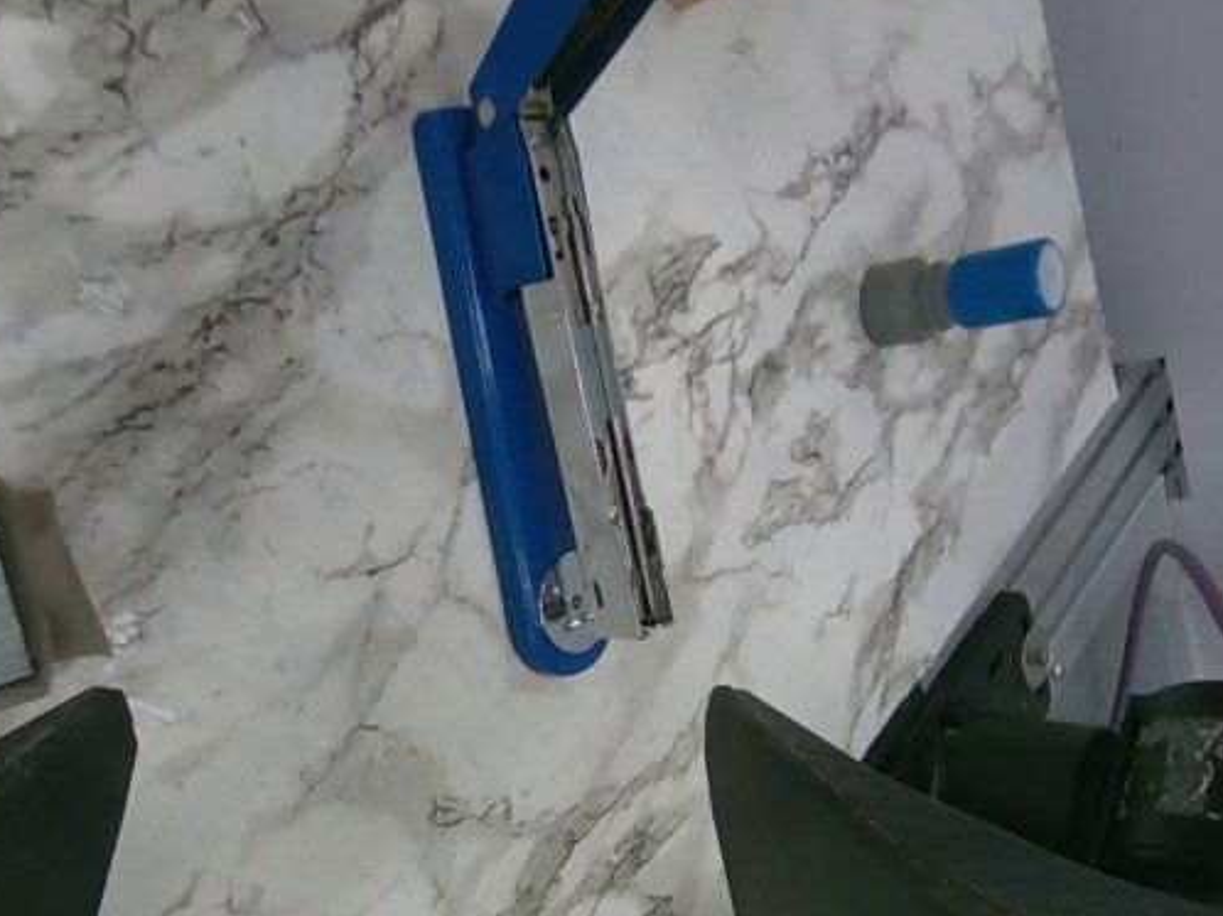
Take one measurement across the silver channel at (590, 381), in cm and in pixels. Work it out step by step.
Real size ≈ 12.7 cm
Opposite edges: (571, 133), (610, 637)
Size in pixels = √((610 − 571)² + (637 − 133)²) = 506 px
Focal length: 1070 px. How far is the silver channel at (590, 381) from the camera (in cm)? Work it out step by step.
Distance from the camera = focal length × real size / size in pixels = 1070 × 12.7 / 506 = 26.9 cm
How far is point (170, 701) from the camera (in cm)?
23.0
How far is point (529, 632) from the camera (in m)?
0.290
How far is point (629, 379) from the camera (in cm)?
32.1
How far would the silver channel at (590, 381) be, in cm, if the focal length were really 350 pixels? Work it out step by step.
Distance from the camera = focal length × real size / size in pixels = 350 × 12.7 / 506 = 8.8 cm
